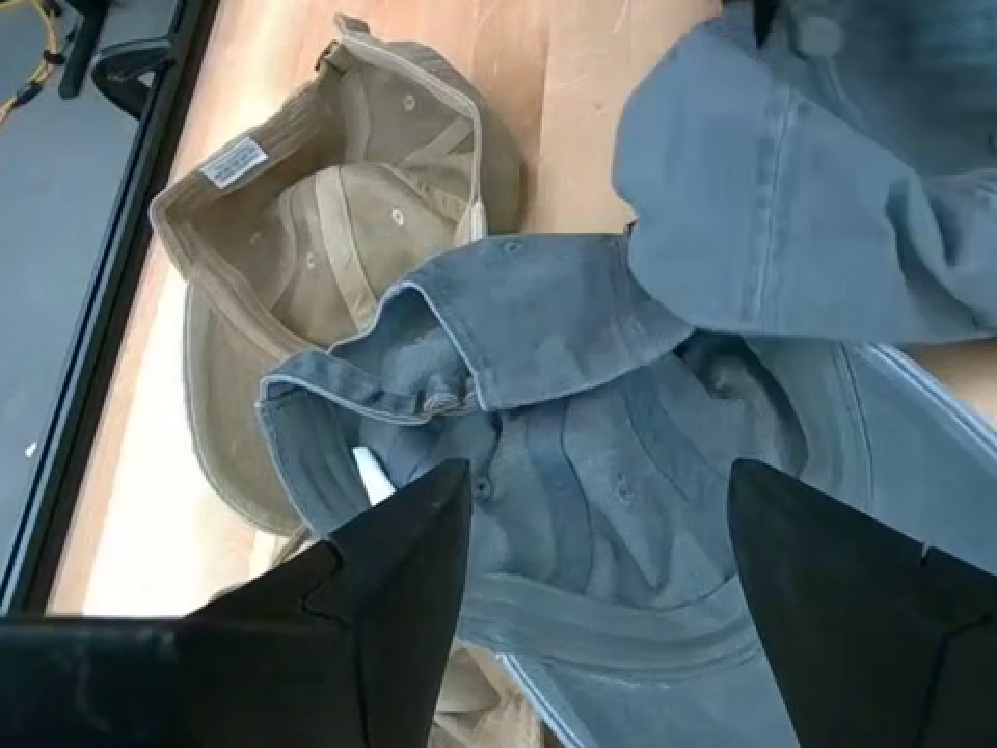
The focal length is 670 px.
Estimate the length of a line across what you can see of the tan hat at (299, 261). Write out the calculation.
Physical size ≈ 20.4 cm
Endpoints: (190, 413), (445, 62)
Apparent size = √((445 − 190)² + (413 − 62)²) = 434 px
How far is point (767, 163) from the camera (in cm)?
20.4
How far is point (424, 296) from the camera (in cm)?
26.5
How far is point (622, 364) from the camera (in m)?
0.24
